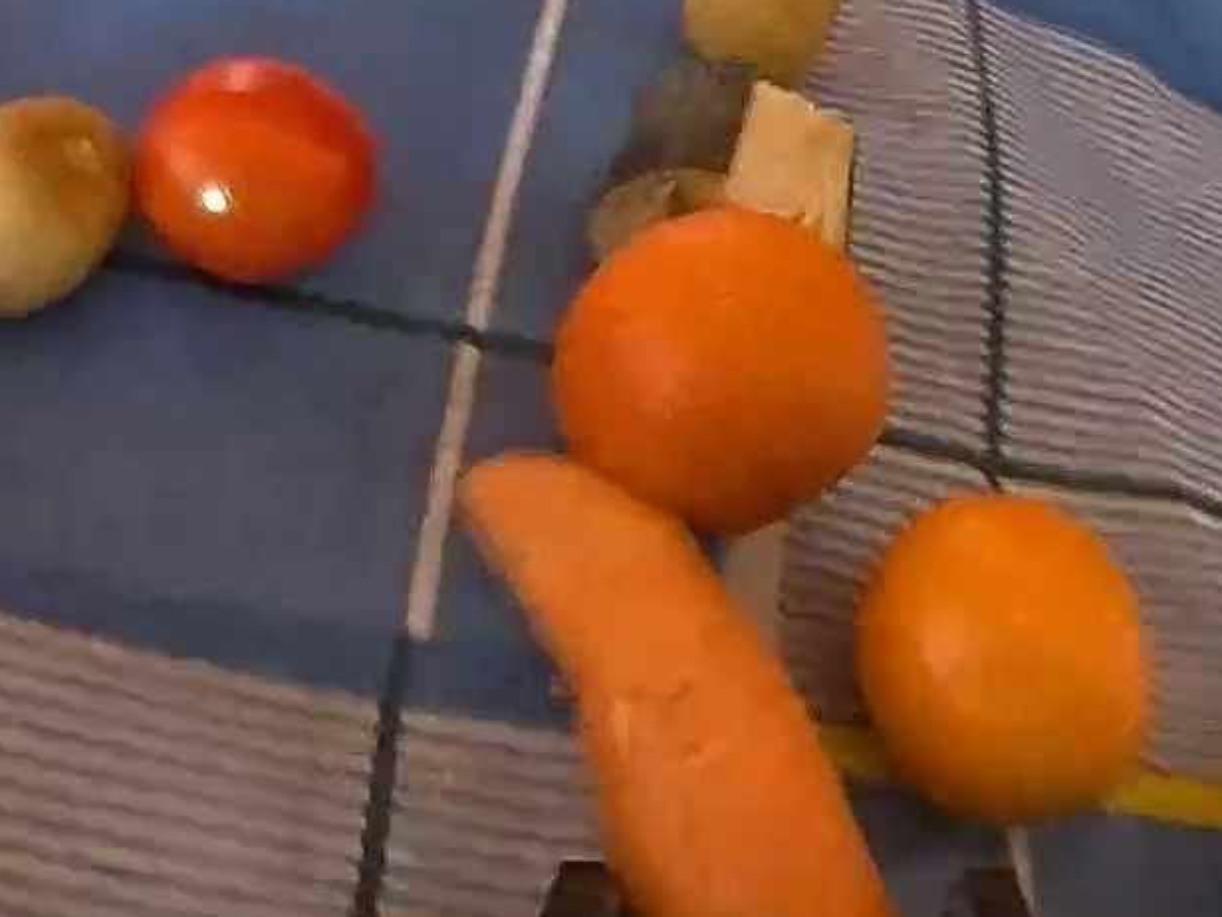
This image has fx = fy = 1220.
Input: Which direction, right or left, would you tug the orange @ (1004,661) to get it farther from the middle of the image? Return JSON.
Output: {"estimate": "right"}
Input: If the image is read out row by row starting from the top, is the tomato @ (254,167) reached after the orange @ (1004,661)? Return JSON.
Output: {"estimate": "no"}
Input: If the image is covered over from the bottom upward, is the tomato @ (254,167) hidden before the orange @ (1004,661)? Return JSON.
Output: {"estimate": "no"}
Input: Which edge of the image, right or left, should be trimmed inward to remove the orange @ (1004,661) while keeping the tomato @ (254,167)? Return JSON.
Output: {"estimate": "right"}
